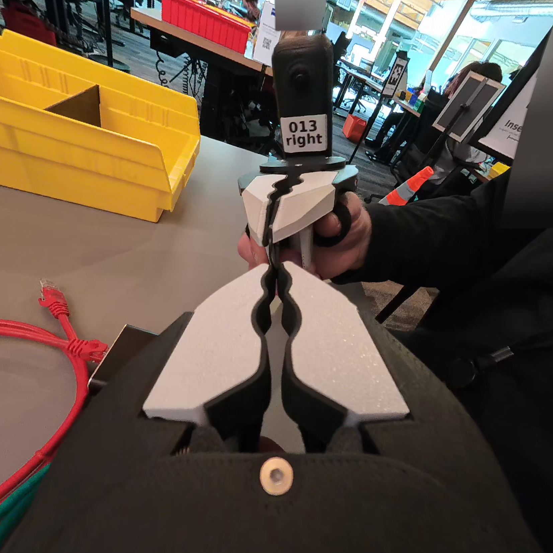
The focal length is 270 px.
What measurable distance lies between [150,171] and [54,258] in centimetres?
12.8

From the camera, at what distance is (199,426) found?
60mm

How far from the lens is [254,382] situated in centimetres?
6.9

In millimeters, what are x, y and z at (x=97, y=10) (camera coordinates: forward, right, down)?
(3665, -2275, -3365)

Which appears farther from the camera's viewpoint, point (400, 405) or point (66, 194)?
point (66, 194)

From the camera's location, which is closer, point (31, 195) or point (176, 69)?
point (31, 195)

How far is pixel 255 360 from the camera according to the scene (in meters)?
0.075

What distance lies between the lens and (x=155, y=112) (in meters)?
0.435

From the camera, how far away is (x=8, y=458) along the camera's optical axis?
156mm

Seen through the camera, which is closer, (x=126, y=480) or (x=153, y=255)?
(x=126, y=480)

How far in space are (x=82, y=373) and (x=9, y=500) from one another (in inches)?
2.88

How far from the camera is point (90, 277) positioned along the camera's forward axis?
0.264 m

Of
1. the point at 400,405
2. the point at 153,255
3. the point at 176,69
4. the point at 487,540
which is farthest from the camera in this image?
the point at 176,69

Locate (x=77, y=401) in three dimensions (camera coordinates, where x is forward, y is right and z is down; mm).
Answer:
(177, -132, 85)

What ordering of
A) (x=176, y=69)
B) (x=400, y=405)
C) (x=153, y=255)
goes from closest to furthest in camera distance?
(x=400, y=405), (x=153, y=255), (x=176, y=69)

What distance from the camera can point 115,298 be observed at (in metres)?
0.256

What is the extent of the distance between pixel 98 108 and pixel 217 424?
20.56 inches

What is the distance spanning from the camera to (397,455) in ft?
0.175

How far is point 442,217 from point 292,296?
0.316 meters

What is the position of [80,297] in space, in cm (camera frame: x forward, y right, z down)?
(24.5, -17.6, 2.1)

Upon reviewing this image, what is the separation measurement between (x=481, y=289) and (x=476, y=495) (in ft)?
1.069

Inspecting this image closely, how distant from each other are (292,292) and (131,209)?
0.306 m

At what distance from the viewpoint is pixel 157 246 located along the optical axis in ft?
1.062
